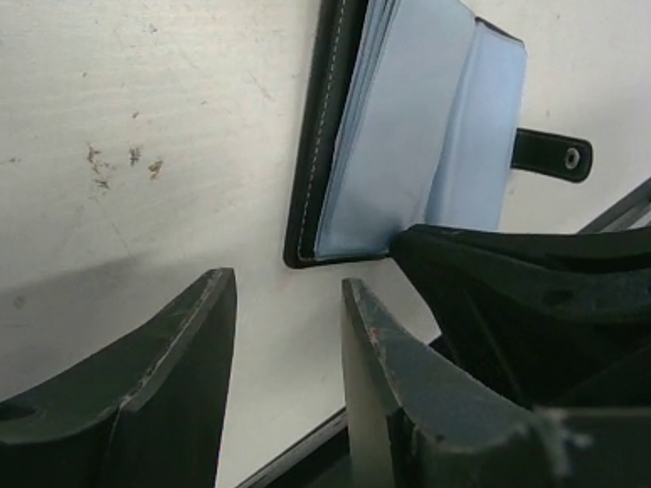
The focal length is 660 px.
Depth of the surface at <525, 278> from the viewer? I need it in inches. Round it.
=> About 8 in.
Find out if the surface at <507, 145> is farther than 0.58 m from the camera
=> No
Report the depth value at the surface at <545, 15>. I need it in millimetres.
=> Approximately 346 mm.
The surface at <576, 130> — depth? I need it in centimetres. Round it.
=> Estimated at 42 cm.
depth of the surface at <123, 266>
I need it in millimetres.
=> Looks like 167 mm.
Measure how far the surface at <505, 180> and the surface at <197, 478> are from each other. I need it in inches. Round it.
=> Somewhere around 10 in.
